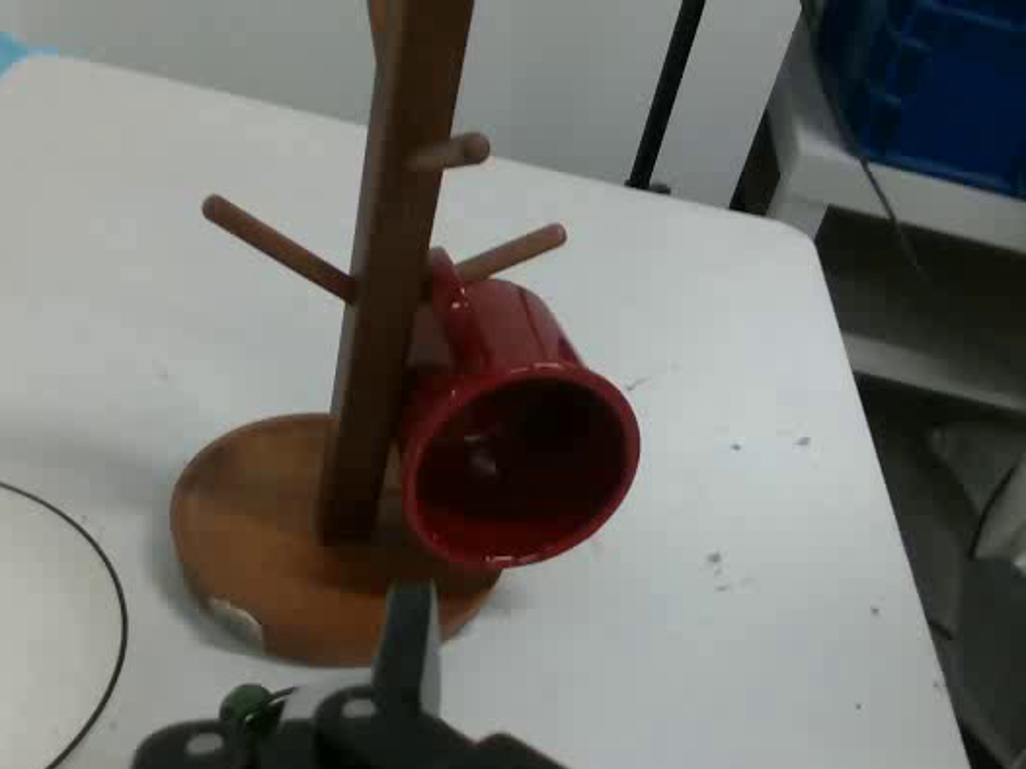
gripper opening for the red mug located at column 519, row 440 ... 10 centimetres.
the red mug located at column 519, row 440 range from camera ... 54 centimetres.
